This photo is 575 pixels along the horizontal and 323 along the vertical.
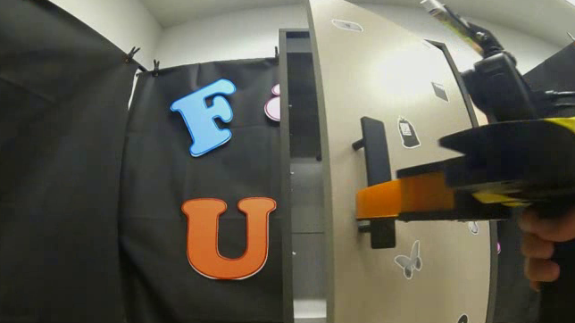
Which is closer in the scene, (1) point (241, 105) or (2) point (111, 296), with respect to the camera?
(2) point (111, 296)

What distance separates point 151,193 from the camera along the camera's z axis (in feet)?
2.894

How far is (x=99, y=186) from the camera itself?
784 millimetres

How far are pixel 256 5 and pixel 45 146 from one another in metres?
1.782

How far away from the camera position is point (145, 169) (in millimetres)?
922

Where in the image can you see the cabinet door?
(402,251)

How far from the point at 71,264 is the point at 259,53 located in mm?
1511

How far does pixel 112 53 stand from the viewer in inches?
36.93

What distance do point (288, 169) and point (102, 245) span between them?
69.4cm

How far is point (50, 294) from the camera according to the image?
1.646 ft

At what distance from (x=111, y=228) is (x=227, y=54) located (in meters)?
1.310

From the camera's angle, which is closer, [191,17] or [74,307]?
[74,307]

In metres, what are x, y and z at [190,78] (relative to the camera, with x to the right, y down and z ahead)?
(-0.413, -0.430, 1.160)

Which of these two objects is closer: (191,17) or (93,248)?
(93,248)

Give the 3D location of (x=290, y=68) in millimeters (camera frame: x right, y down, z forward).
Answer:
(7, -223, 571)

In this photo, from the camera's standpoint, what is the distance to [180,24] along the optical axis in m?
1.839

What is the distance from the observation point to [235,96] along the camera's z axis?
1.115m

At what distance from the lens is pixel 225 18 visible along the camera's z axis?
1.780m
